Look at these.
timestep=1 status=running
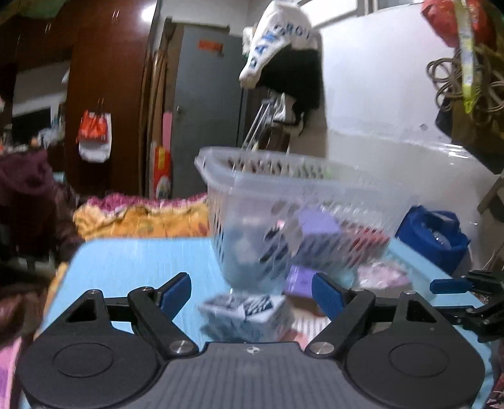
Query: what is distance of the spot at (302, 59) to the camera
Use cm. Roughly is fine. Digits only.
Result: 118
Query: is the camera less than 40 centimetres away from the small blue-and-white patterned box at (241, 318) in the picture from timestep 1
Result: Yes
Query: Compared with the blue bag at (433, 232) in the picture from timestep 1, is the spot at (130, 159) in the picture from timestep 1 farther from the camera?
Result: Yes
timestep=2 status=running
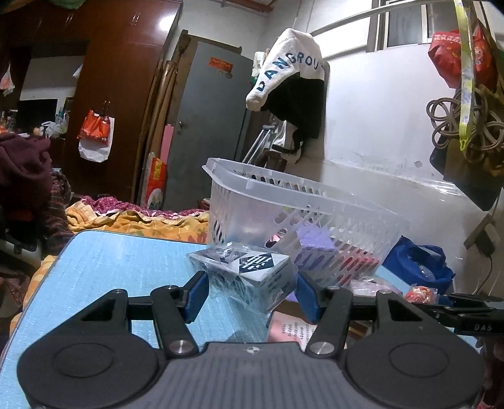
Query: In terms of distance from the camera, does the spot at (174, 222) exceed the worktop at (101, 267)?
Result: Yes
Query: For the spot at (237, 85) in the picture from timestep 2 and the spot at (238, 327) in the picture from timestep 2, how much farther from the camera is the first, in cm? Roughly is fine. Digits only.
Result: 231
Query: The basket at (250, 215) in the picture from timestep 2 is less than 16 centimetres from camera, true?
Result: No
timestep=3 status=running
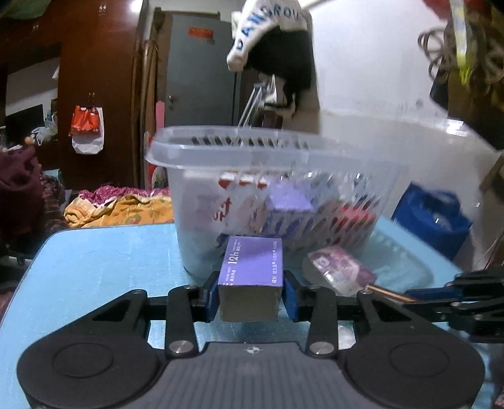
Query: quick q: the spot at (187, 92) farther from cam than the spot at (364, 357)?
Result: Yes
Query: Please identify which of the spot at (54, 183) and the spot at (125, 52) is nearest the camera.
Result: spot at (54, 183)
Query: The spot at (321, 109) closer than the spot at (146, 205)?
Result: No
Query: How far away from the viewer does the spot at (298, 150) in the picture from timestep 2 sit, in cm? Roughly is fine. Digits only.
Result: 143
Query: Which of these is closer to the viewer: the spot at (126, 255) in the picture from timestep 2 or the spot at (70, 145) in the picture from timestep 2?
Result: spot at (126, 255) in the picture from timestep 2
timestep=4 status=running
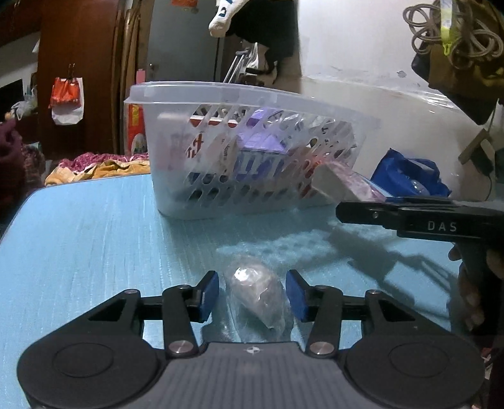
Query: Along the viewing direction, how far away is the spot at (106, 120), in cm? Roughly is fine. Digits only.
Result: 182
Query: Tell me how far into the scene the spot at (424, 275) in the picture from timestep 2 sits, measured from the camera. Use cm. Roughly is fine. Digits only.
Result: 59
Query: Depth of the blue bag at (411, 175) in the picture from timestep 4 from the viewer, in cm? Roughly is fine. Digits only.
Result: 66
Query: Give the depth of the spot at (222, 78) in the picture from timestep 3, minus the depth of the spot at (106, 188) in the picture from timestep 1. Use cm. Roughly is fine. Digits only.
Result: 36
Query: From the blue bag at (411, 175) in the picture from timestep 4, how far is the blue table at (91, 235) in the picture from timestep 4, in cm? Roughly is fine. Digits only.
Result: 84
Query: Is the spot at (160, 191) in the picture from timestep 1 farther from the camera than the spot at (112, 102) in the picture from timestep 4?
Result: Yes
